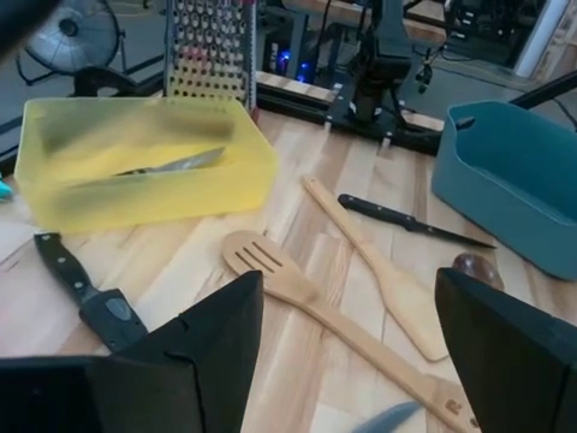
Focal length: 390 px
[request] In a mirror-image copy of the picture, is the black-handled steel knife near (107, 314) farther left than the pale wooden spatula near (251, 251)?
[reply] No
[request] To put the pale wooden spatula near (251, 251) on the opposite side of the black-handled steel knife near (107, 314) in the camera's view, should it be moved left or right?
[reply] Left
